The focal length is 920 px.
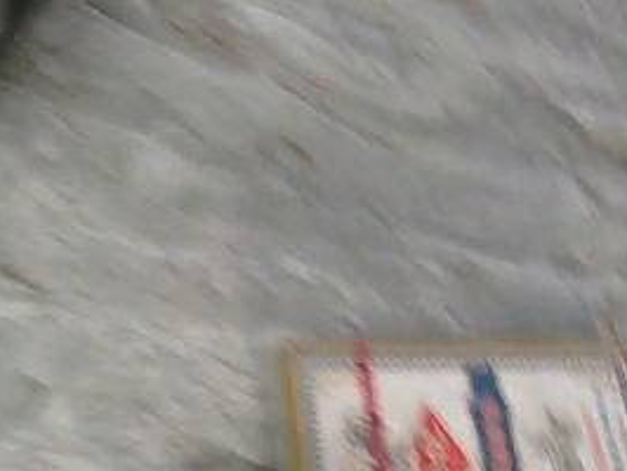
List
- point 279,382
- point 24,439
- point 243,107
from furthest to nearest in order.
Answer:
point 243,107 > point 279,382 > point 24,439

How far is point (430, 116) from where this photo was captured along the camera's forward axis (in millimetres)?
278

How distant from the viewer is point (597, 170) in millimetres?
282

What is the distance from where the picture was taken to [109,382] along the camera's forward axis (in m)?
0.21

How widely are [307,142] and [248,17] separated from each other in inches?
1.87

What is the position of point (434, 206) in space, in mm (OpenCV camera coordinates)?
(33, -8, 259)

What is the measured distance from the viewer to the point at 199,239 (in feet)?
0.77

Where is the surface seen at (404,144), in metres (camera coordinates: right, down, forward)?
(0.025, -0.025, 0.269)

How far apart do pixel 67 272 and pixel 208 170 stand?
49mm

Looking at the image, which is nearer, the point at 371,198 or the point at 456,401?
the point at 456,401

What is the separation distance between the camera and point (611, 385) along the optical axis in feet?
0.72

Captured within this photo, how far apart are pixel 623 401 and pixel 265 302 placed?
8.8 centimetres

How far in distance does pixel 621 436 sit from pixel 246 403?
8.6 centimetres

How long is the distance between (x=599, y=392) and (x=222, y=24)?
0.15 metres

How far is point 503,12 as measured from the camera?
0.31 meters

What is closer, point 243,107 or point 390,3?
point 243,107

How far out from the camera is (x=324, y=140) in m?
0.26

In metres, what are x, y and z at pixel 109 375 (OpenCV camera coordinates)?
(-0.047, 0.032, 0.208)

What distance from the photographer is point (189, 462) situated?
0.20 metres

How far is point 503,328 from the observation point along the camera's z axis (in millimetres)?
243

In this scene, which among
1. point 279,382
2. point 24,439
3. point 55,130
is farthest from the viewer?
point 55,130

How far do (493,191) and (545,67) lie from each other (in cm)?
5.7

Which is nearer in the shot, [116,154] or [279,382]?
[279,382]
